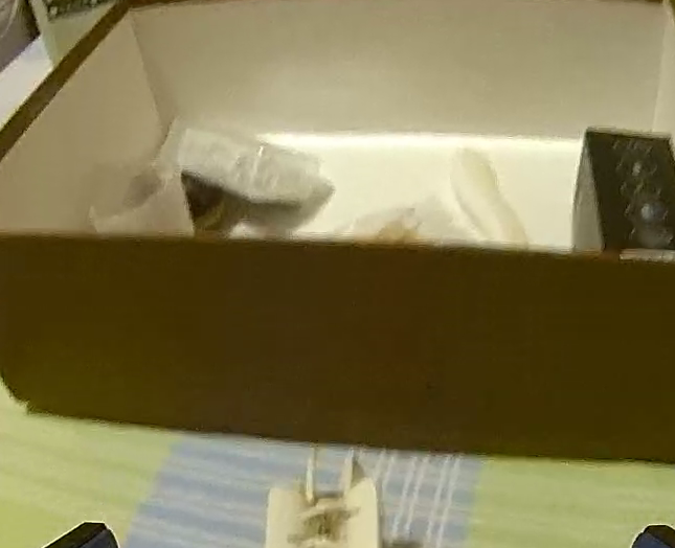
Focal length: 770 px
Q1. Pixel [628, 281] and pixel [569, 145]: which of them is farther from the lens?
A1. Pixel [569, 145].

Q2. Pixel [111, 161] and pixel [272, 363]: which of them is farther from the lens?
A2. Pixel [111, 161].

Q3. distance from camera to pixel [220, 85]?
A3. 51.7 cm.

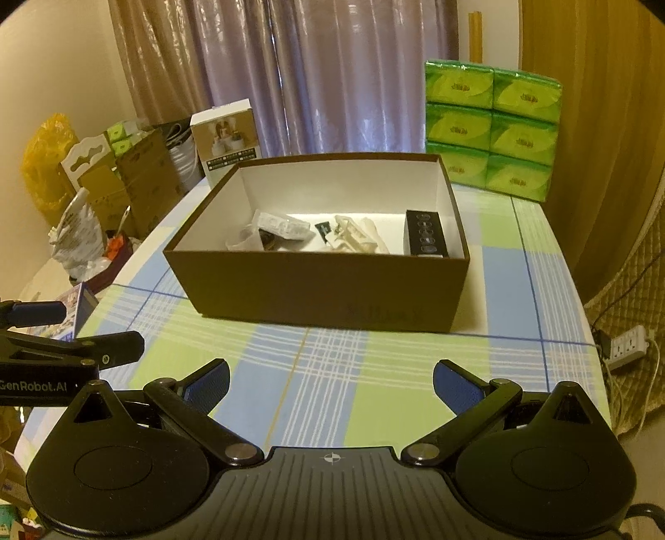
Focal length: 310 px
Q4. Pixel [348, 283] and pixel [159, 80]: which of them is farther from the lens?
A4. Pixel [159, 80].

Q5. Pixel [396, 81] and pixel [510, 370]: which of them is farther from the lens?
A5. Pixel [396, 81].

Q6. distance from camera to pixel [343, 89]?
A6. 128.5 cm.

